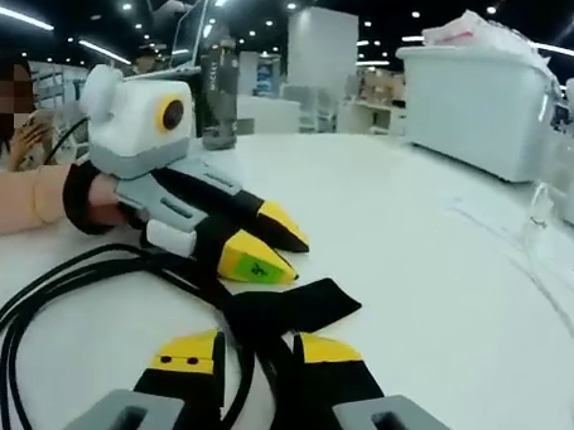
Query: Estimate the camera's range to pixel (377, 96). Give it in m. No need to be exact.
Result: 3.88 m.
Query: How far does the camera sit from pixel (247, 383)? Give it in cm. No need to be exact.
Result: 10 cm.
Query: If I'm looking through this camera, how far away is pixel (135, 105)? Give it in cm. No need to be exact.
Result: 14 cm.
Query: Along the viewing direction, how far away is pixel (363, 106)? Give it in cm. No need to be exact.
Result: 350 cm.
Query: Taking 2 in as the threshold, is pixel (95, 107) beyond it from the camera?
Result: Yes.
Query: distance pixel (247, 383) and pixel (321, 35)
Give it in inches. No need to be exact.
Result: 209 in.
